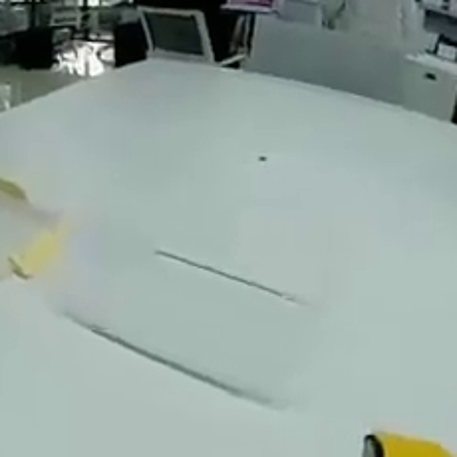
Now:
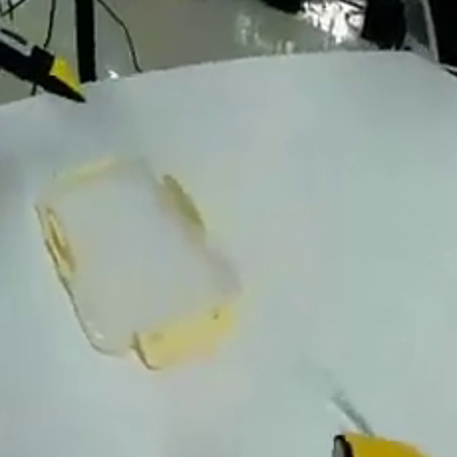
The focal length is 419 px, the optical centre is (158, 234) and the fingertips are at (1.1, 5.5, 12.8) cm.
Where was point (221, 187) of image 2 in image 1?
[39, 174]
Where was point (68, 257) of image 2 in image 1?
out of view
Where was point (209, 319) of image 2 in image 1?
[51, 239]
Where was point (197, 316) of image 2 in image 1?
[42, 241]
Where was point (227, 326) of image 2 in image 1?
[67, 240]
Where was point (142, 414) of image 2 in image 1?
[32, 305]
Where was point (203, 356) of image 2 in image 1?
[57, 260]
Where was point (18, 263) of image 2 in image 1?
out of view
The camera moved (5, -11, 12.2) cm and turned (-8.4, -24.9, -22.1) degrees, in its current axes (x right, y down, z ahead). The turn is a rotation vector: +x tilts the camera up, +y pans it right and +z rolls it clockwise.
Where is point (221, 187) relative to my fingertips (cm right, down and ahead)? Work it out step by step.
In image 1: (39, 174)
Lens distortion: small
Without the rotation = (39, 174) rotated by (8.4, 24.9, 22.1) degrees = (264, 105)
Shift in y = 105 - 187 = -82 px
Pixels from centre = 105 - 234 = -129 px
Depth = (focal length * move down - pixels from centre * move ahead) / shift = (419 * (-11) - (-129) * 12.2) / (-82) = (-4609 - (-1573.8)) / (-82) = -3035.2 / (-82) = 37.0 cm
Right of the camera = (x - centre x) * depth / focal length = (221 - 158) * 37.0 / 419 = 5.6 cm
Down from the camera = (y - centre y) * depth / focal length = (187 - 234) * 37.0 / 419 = -4.2 cm
From the fingertips = (right, down, depth) - fingertips = (5.6, -4.2, 37.0) - (1.1, 5.5, 12.8) = (4.5, -9.7, 24.2) cm
Between the fingers? no
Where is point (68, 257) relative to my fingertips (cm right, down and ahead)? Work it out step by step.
In image 1: out of view, so can't triangulate
Estimated depth: about 28.7 cm
Right of the camera = (x - centre x) * depth / focal length = (68 - 158) * 28.7 / 419 = -6.2 cm
Down from the camera = (y - centre y) * depth / focal length = (257 - 234) * 28.7 / 419 = 1.6 cm
From the fingertips = (right, down, depth) - fingertips = (-6.2, 1.6, 28.7) - (1.1, 5.5, 12.8) = (-7.3, -3.9, 15.9) cm
Between the fingers? no
